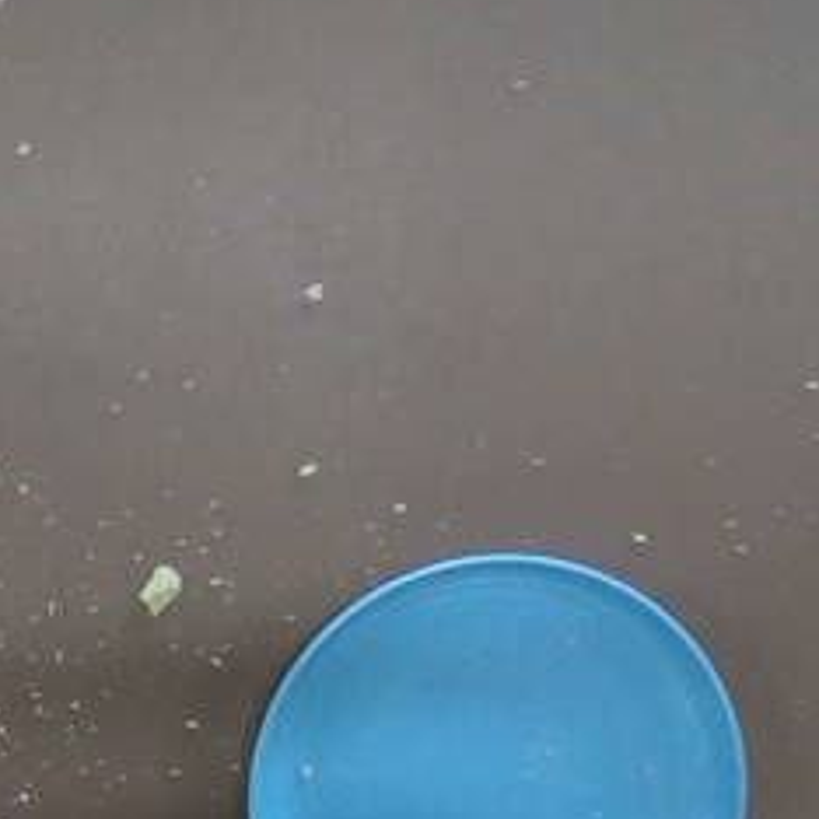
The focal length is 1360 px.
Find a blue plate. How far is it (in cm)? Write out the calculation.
Pixel: (502, 768)
Edge pixels: (250, 798), (743, 798)
Apparent size = 743 - 250 = 493 px
Physical size: about 19.6 cm
Depth = focal length * physical size / apparent size = 1360 * 19.6 / 493 = 54.1 cm
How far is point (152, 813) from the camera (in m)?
0.555
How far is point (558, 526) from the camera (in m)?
0.545
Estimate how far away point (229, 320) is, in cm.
53.0
